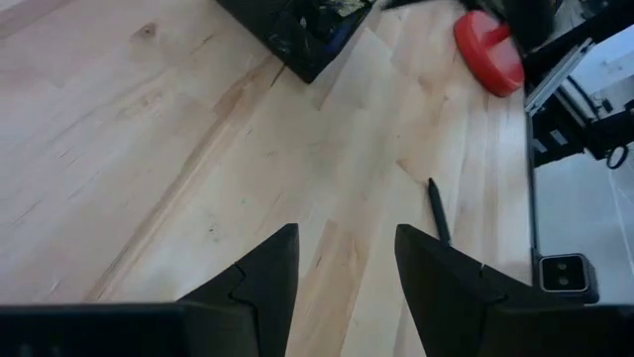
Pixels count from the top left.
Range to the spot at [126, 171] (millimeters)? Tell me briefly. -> The z-distance from the camera to the spot at [126, 171] is 173 mm.
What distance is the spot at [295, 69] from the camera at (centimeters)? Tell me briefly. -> In this image, the depth of the spot at [295, 69] is roughly 26.7 cm.
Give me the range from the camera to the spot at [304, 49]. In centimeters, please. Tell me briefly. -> From the lens, the spot at [304, 49] is about 25.6 cm away.
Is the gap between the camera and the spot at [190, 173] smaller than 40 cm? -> yes
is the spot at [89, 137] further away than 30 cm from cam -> no
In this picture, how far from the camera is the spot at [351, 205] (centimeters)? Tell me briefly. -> From the viewpoint of this photo, the spot at [351, 205] is 25.6 cm away.
